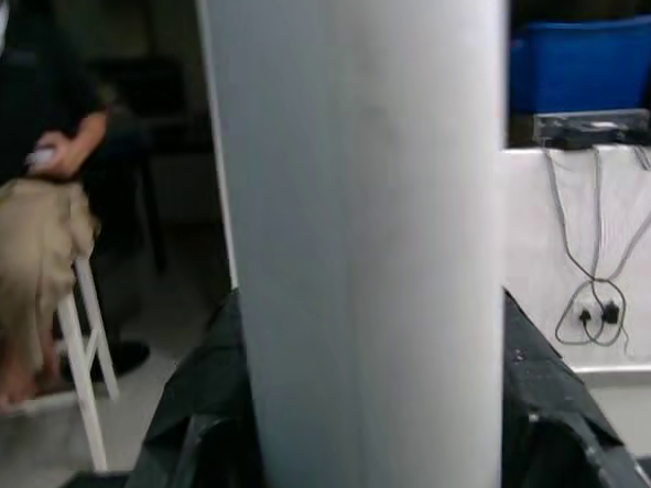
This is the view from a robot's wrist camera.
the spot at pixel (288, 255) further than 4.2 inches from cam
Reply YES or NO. NO
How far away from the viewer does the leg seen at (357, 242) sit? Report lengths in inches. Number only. 2
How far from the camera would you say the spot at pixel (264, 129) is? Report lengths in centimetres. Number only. 6
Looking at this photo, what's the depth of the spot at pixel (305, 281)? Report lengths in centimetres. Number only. 6
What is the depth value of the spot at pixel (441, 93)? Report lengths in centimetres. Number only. 5
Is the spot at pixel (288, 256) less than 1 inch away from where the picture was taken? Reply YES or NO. NO
